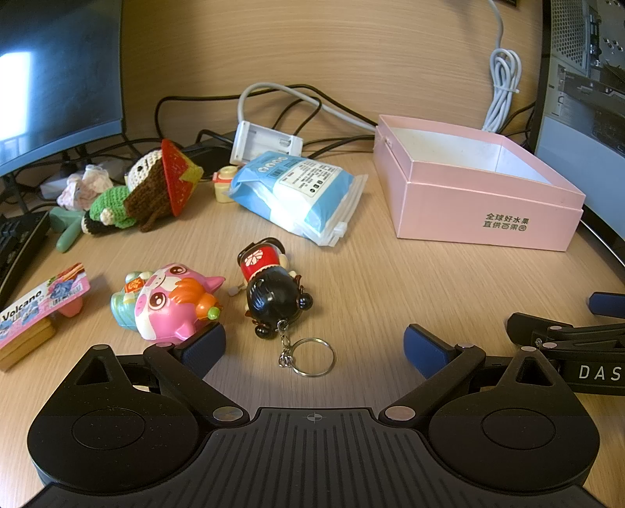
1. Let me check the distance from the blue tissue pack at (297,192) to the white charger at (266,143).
I get 118 mm.
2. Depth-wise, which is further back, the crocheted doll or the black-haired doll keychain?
The more distant is the crocheted doll.
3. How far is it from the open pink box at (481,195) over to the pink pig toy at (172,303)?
Roughly 221 mm.
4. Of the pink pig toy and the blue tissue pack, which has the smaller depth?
The pink pig toy sits closer.
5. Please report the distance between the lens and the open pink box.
Around 200 mm.
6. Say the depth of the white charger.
About 296 mm.
